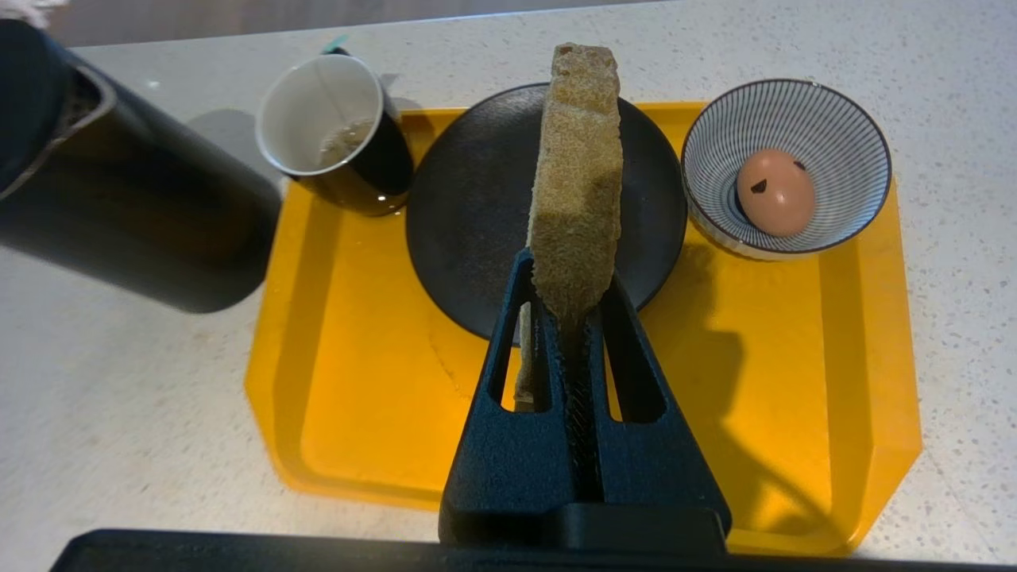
Q: If a curtain were drawn across the photo starting from the right edge, would the egg at <775, 183> be hidden before the centre is?
A: yes
Q: The left gripper takes the striped bowl at <789, 116> and the right gripper takes the egg at <775, 183>, both held across their width. Which gripper is closed further, left arm or right arm?
A: right arm
Q: To group a napkin with the yellow tray at <782, 334>, which side of the photo, right or left, should it be placed on?
A: right
Q: For someone facing the lens head-on, which arm, left or right, could reach the egg at <775, 183> without crossing their body?
A: left
